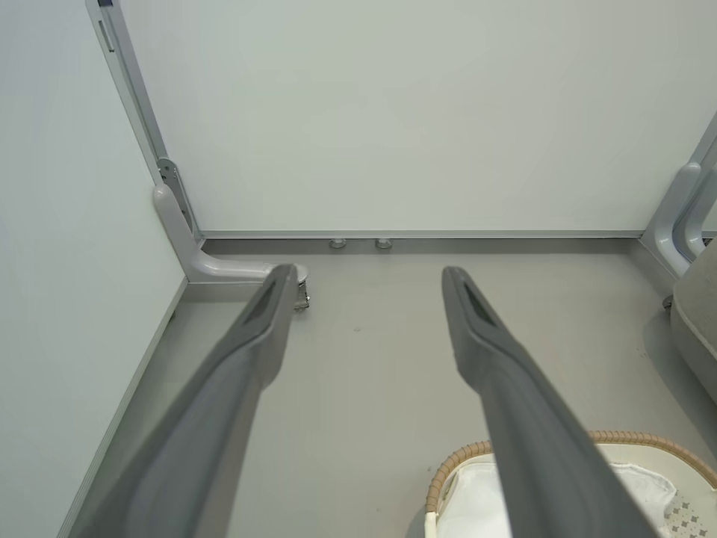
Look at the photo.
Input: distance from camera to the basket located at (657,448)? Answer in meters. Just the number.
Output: 0.351
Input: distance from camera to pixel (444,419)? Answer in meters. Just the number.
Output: 0.512
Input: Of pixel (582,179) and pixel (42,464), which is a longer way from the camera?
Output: pixel (582,179)
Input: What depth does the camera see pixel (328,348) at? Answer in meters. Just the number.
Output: 0.594
